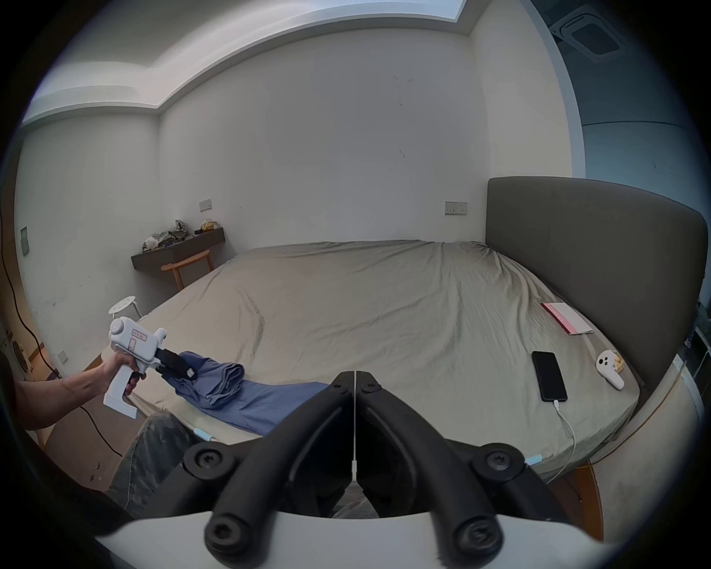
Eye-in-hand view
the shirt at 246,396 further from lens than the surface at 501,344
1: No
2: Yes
1
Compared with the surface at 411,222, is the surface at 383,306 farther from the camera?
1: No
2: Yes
1
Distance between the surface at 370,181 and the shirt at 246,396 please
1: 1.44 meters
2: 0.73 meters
1
